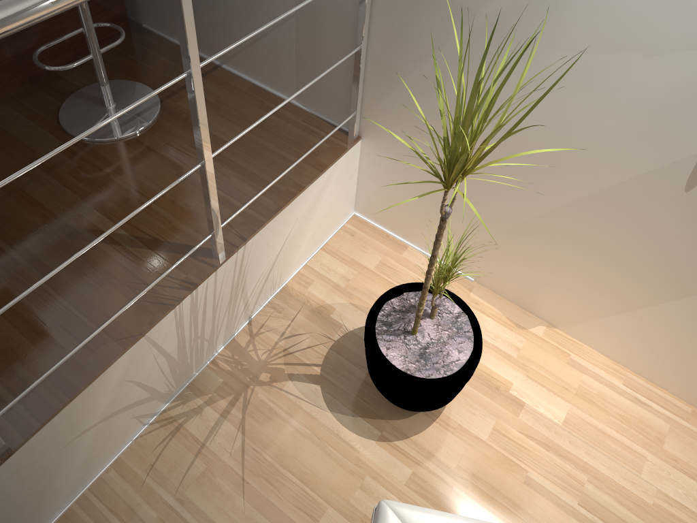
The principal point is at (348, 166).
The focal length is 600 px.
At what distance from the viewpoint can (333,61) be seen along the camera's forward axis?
2244 mm

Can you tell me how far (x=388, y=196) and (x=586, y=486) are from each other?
1.23 m

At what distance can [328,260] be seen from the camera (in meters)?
2.49

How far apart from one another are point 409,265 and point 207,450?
3.42 ft

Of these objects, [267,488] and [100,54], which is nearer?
[267,488]

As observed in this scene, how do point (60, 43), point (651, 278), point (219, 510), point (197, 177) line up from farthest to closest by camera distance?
point (60, 43) > point (197, 177) > point (651, 278) > point (219, 510)

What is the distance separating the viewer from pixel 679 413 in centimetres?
211

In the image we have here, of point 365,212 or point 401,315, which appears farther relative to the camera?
point 365,212

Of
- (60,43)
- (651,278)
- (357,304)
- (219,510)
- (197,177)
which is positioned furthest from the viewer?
(60,43)

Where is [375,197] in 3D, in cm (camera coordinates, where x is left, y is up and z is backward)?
(-11, -13, -255)

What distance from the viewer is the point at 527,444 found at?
200 cm

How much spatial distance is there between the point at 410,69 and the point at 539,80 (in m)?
0.45

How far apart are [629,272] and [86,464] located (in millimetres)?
1800

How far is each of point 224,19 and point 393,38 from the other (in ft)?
2.75

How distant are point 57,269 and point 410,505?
952mm

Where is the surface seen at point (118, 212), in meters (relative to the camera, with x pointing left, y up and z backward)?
(0.78, -0.16, -2.03)

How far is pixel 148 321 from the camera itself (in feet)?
5.70

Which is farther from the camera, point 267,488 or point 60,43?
point 60,43

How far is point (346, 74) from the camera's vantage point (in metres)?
2.24

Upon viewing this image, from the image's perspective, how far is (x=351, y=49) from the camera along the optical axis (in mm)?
2156

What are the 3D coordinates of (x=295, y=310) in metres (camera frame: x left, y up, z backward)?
(0.21, -0.56, -2.31)

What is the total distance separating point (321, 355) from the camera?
219 centimetres

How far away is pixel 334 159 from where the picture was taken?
2284 mm
